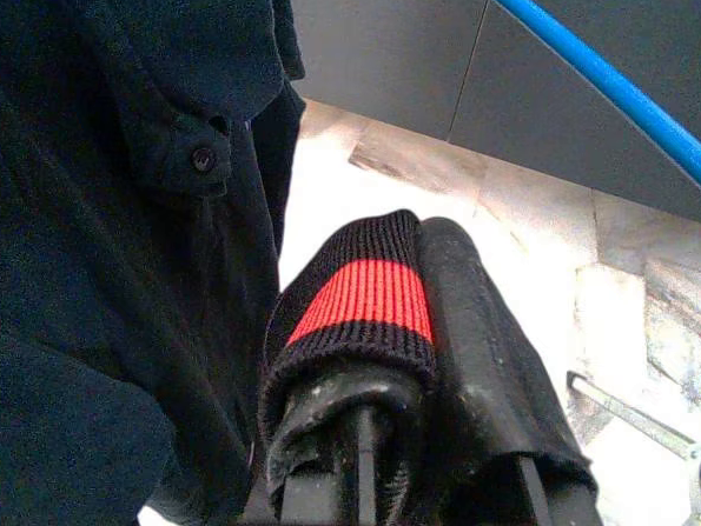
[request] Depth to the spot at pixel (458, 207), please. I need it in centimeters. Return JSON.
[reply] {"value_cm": 101.1}
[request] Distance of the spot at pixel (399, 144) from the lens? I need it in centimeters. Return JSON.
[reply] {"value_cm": 112.2}
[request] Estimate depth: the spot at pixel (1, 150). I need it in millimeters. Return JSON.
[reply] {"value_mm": 123}
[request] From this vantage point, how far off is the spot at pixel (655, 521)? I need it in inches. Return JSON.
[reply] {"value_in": 27.3}
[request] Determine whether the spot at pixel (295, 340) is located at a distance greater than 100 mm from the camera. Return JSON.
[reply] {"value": false}
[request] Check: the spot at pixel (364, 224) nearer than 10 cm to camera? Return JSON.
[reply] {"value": true}
